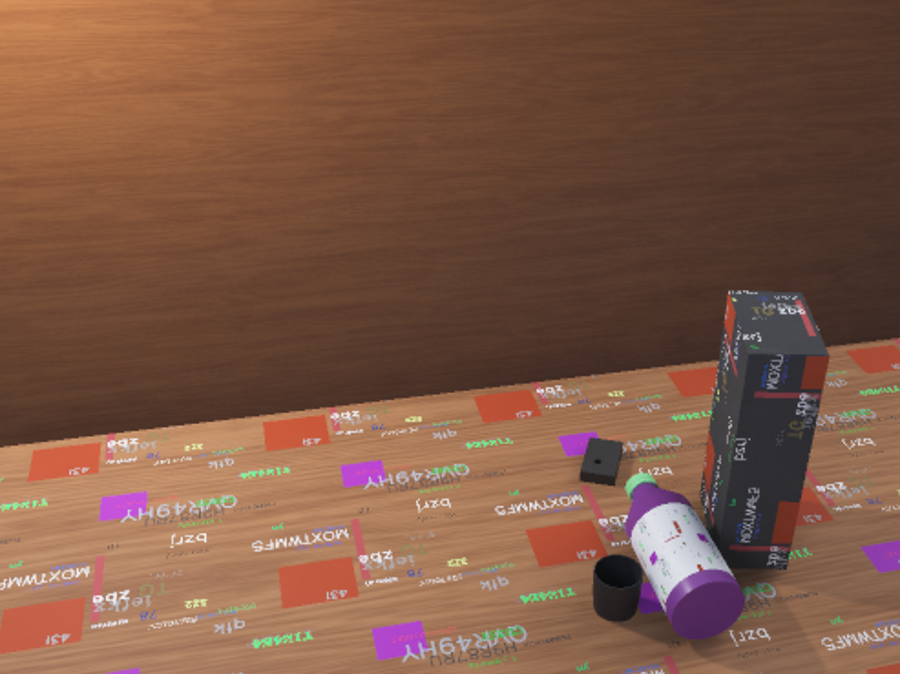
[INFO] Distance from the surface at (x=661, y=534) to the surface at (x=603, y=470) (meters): 0.16 metres
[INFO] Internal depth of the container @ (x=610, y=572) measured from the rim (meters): 0.04 metres
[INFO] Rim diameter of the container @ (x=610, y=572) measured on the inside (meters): 0.04 metres
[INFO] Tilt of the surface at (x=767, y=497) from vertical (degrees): 0 degrees
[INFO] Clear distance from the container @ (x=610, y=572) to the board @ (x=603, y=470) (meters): 0.15 metres
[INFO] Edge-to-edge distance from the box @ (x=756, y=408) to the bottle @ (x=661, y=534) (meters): 0.01 metres
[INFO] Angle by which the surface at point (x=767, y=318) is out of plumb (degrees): 90 degrees
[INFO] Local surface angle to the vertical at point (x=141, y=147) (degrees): 0 degrees
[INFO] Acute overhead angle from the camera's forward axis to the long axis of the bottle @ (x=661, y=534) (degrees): 11 degrees
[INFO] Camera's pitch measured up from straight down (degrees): 59 degrees
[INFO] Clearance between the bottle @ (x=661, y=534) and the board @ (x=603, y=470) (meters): 0.04 metres
